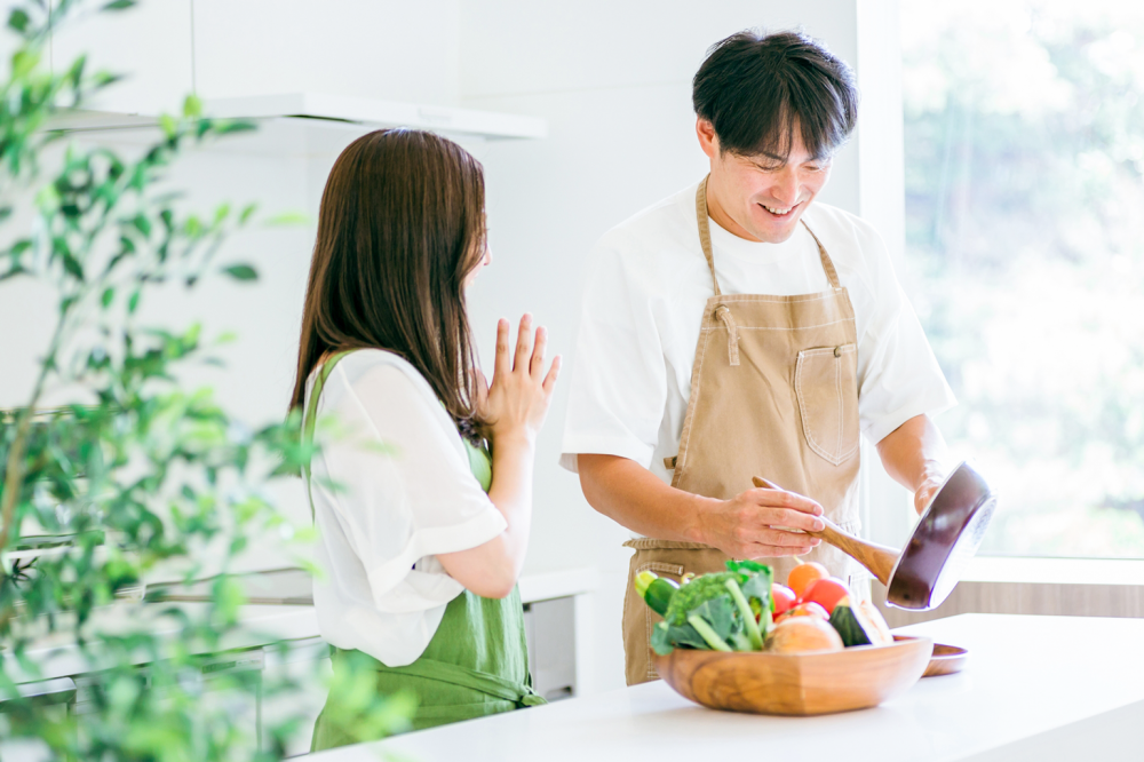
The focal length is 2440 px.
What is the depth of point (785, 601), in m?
2.441
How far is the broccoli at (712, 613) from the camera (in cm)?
235.9
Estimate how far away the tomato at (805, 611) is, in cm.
240.2
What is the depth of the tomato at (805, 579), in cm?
253.5
